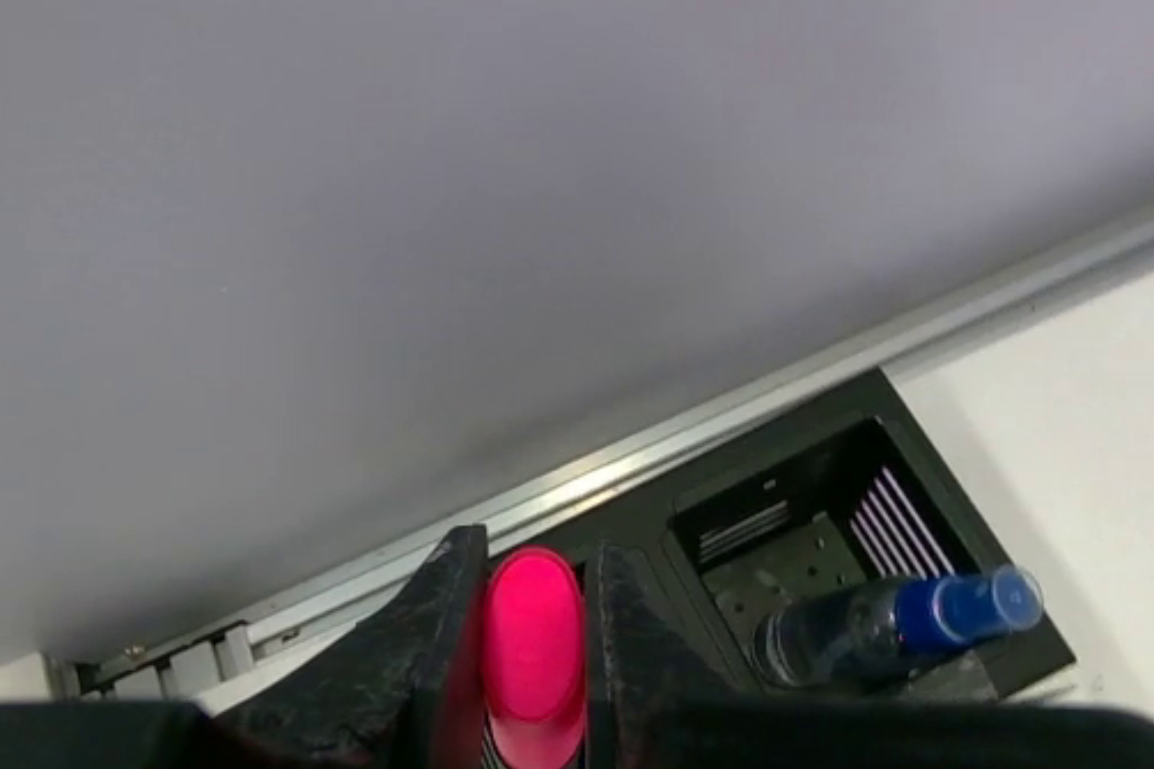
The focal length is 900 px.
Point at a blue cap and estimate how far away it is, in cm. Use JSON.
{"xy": [946, 614], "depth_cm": 25.8}
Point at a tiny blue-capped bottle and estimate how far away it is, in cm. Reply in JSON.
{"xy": [875, 630], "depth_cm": 28.1}
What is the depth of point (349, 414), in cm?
35.0
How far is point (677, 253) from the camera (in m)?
0.346
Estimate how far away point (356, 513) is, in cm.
42.5
